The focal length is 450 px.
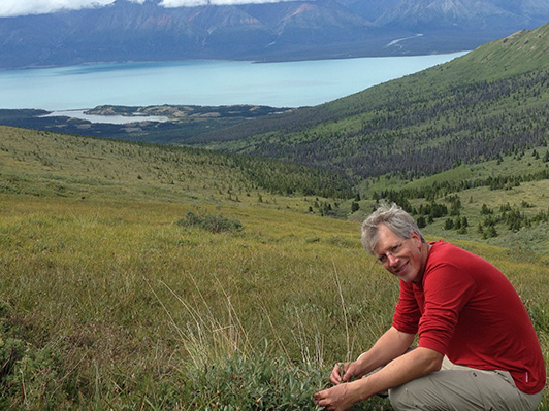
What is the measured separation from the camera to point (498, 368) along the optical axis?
12.3 feet

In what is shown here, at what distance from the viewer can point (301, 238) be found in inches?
909

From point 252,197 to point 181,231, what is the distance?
197 ft

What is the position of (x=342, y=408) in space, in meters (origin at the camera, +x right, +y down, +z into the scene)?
(0.50, 1.52, 3.40)

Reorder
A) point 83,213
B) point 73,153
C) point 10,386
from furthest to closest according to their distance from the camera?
point 73,153 > point 83,213 > point 10,386

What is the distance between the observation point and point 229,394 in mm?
3512

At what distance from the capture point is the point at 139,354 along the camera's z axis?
186 inches

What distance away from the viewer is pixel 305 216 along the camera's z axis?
46.4 meters

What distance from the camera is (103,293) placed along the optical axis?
22.8ft

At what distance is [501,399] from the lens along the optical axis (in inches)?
140

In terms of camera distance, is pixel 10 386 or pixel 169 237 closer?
pixel 10 386

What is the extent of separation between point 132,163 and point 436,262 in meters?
78.5

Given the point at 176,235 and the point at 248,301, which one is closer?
the point at 248,301

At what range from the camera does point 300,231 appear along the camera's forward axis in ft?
92.1

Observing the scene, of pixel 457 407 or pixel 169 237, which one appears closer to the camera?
pixel 457 407

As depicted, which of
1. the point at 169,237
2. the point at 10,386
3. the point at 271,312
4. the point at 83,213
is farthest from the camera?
the point at 83,213

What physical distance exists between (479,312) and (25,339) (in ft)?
14.9

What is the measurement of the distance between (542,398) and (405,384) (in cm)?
135

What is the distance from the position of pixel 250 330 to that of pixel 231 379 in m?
2.10

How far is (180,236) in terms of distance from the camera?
1477 centimetres

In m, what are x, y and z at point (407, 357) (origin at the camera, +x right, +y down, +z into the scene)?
(1.01, 1.16, 3.47)

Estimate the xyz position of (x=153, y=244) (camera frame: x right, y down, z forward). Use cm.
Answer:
(-342, 111, 1261)

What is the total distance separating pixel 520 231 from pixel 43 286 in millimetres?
58051
